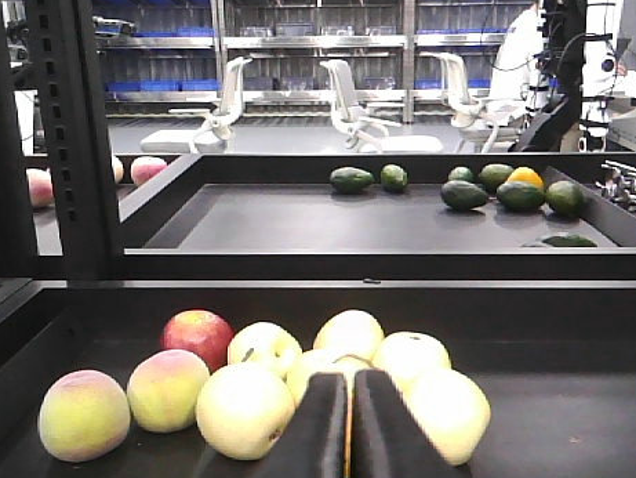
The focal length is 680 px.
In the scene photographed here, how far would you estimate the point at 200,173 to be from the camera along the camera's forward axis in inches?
62.10

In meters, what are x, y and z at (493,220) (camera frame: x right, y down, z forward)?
(0.335, -0.035, 1.300)

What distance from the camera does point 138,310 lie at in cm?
84.0

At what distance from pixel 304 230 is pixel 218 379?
2.187ft

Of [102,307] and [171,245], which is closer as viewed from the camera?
[102,307]

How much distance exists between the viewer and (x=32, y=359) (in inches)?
29.64

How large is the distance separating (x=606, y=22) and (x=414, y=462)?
2.405 meters

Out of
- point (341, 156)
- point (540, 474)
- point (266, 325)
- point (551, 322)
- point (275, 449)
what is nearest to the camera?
point (275, 449)

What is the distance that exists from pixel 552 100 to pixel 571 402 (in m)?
2.015

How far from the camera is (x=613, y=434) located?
0.623 m

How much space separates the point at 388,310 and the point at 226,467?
0.965 ft

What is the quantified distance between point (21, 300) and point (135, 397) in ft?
0.839

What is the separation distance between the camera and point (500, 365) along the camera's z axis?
761mm

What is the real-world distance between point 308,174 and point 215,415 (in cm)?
108.2

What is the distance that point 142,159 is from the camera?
1.594m

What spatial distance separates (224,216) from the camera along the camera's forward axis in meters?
1.353

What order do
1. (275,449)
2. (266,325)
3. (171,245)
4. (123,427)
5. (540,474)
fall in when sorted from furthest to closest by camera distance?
(171,245) > (266,325) > (123,427) > (540,474) > (275,449)

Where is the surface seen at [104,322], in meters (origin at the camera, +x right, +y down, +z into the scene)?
(-0.262, 0.103, 0.850)

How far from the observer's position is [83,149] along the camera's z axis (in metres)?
0.829

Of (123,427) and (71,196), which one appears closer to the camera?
(123,427)

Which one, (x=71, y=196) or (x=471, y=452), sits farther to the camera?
(x=71, y=196)

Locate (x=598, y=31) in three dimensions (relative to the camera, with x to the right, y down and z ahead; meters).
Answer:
(0.909, -0.676, 2.213)

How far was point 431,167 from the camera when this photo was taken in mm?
1593
